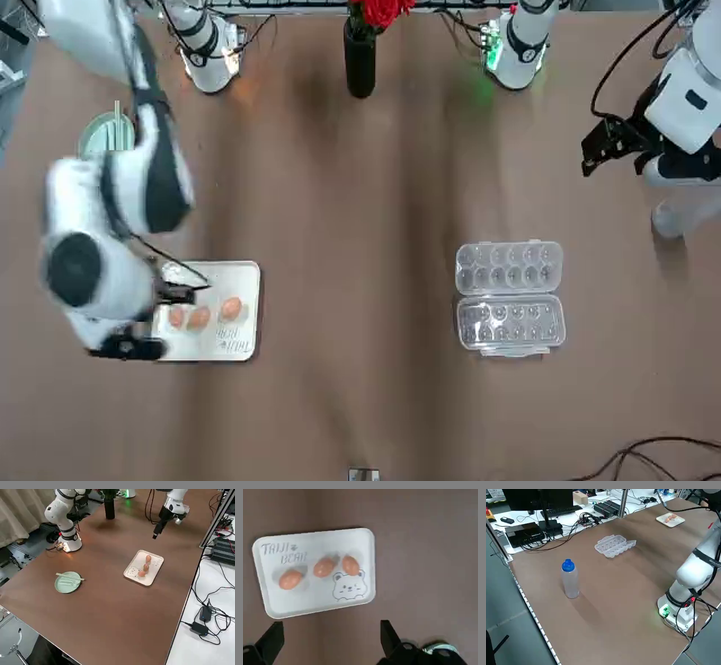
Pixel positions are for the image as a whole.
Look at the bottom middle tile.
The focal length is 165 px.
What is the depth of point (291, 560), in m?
0.423
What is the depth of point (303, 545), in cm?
42.1
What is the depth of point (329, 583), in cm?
46.0
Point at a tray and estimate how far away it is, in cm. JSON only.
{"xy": [270, 602], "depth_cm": 43.8}
